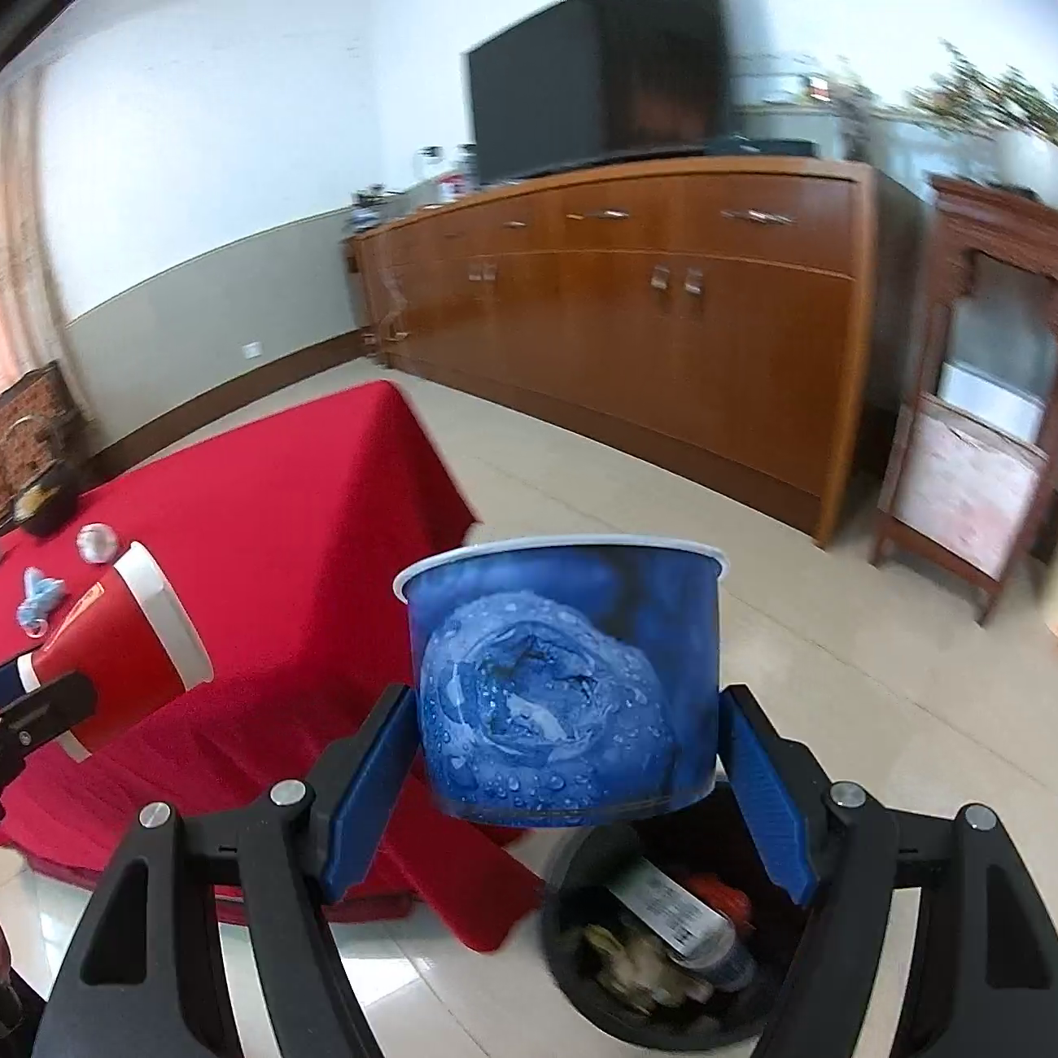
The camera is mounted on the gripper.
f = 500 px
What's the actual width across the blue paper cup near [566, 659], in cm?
6.1 centimetres

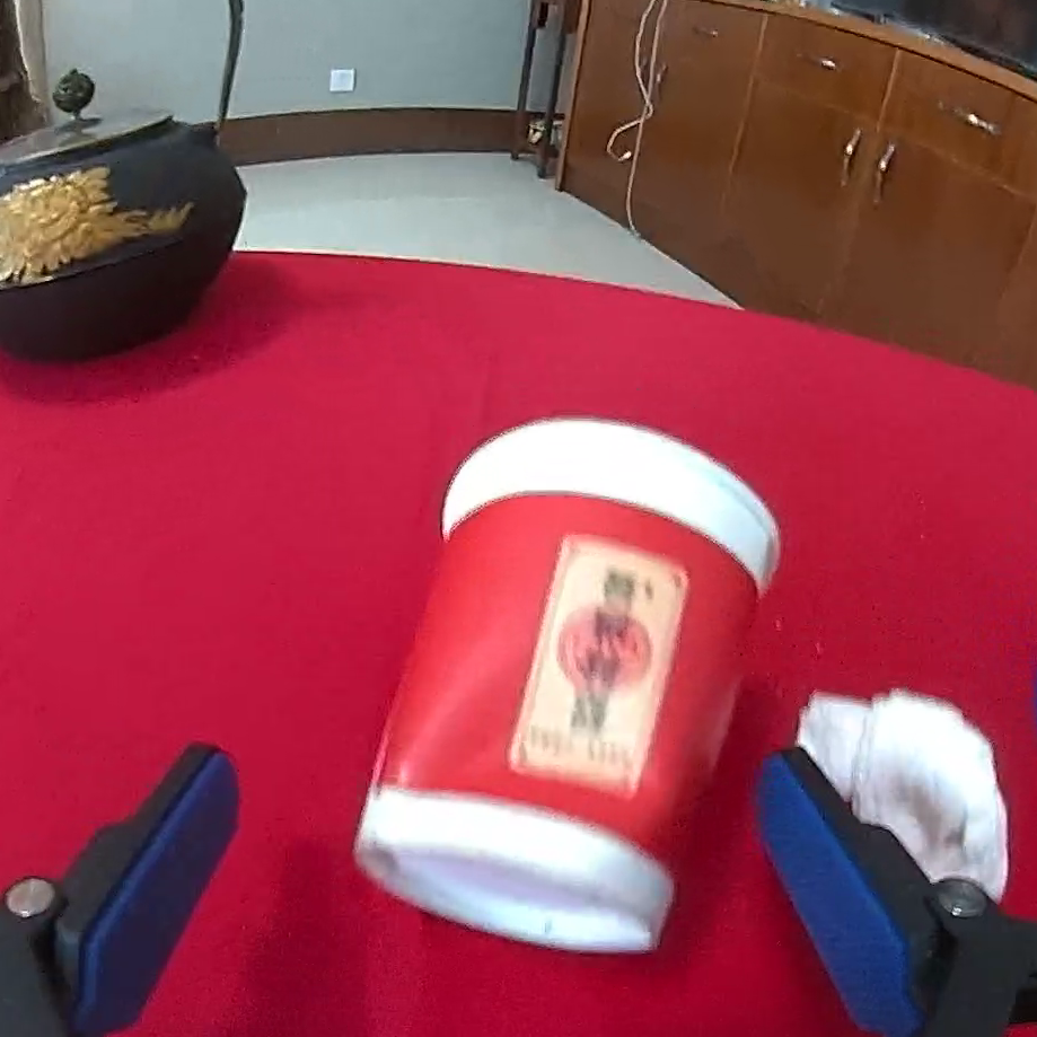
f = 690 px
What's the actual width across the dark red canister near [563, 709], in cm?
5.5 centimetres

